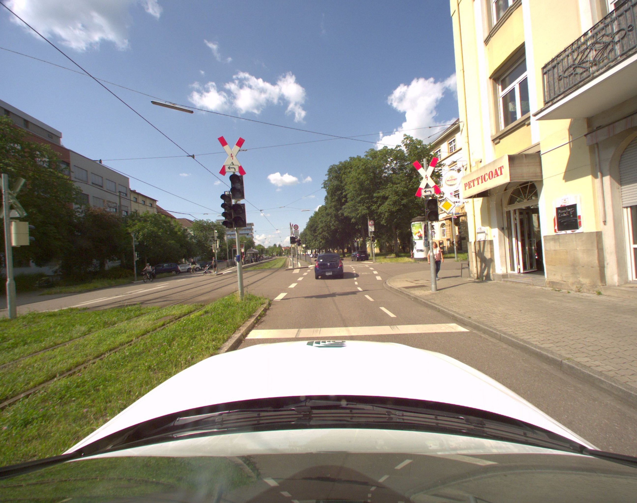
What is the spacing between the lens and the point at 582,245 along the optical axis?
5792 mm

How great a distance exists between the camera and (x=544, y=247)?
674 centimetres

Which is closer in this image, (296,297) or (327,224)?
(296,297)

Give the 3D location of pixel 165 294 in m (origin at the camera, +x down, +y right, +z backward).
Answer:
(2.06, -7.39, -11.19)

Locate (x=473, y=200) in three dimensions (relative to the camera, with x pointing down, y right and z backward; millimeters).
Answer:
(-1998, 6096, -9644)

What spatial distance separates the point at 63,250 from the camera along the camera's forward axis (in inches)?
862

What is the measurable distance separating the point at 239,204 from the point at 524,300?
26.6ft

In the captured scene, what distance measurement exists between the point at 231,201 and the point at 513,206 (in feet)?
31.4

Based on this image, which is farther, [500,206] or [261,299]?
[500,206]

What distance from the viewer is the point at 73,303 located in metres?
10.5

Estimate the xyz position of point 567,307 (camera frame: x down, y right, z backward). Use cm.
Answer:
(116, 502, -491)

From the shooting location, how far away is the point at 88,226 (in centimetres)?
2446

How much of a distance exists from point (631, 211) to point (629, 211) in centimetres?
16

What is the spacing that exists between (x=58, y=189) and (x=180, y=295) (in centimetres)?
1904

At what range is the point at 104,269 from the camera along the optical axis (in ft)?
93.3

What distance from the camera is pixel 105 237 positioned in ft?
85.3

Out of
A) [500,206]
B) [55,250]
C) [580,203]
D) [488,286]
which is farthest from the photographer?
[55,250]

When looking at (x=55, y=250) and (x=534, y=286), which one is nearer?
(x=534, y=286)

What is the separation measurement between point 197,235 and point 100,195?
2151 centimetres

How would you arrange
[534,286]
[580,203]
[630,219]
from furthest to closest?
[534,286] > [580,203] > [630,219]

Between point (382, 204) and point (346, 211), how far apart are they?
5553 millimetres

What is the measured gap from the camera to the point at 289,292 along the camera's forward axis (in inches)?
380

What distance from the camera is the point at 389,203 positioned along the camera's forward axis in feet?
79.9
